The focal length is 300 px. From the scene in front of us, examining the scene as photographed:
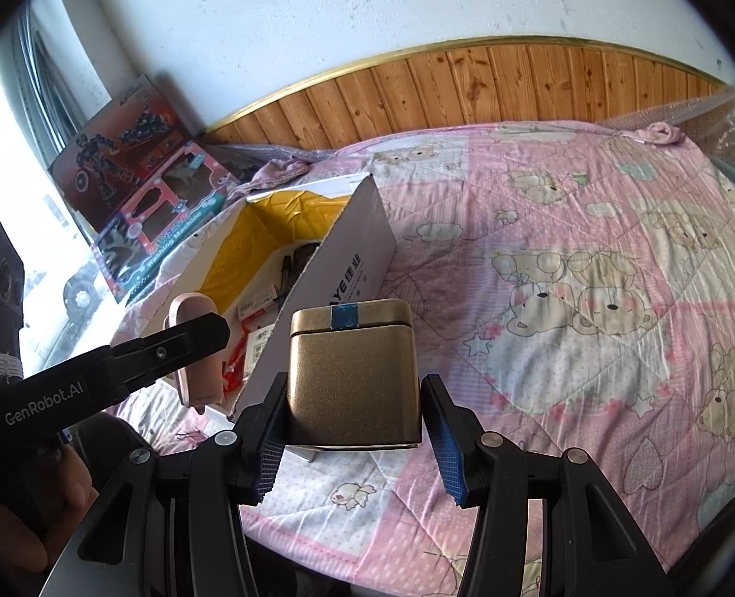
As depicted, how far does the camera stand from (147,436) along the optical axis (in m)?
0.337

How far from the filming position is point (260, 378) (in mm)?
201

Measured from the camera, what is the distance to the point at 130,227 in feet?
2.236

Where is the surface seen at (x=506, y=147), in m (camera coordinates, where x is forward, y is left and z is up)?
(0.528, -0.292, 0.314)

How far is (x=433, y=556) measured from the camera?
17.1 centimetres

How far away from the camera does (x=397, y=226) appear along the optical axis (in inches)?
18.14

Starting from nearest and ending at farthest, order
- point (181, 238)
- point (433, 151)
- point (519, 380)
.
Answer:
point (519, 380) < point (433, 151) < point (181, 238)

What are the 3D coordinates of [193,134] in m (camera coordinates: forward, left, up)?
(0.812, 0.596, 0.574)

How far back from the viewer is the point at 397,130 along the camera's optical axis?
0.687 meters

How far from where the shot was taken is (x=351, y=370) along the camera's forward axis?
100 millimetres

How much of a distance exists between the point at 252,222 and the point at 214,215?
14.17 inches

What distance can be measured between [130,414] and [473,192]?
0.707 metres

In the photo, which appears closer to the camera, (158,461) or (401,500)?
(158,461)

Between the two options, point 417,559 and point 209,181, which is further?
point 209,181

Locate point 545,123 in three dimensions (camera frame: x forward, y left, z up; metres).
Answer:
(0.529, -0.418, 0.406)

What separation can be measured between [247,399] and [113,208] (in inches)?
36.72

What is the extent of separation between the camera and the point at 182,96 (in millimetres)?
688

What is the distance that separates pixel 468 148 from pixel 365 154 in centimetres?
26.6

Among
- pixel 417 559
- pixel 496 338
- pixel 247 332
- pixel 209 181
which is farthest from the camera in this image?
pixel 209 181

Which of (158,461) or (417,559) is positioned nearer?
(158,461)

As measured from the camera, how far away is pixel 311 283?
0.254m

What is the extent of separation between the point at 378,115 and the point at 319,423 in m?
0.761

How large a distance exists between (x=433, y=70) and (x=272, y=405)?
728 mm
